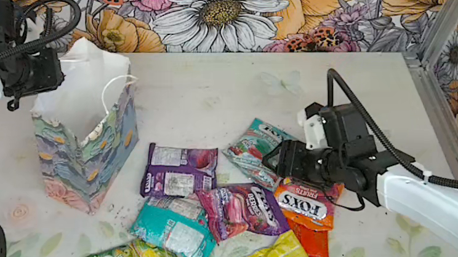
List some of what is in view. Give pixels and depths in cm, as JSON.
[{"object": "magenta Fox's candy packet", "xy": [226, 210], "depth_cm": 91.8}, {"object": "teal snack packet", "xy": [178, 223], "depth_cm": 89.5}, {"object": "purple snack packet", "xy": [172, 171], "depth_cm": 98.2}]
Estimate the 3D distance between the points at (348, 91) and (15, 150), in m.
0.724
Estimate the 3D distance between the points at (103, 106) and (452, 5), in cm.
88.9
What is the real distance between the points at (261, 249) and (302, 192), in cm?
14.7
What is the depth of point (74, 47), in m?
0.895
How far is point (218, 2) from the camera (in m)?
1.153
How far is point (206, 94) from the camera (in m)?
1.168
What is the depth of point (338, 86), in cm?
68.2
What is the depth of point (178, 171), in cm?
98.2
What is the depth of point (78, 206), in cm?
94.5
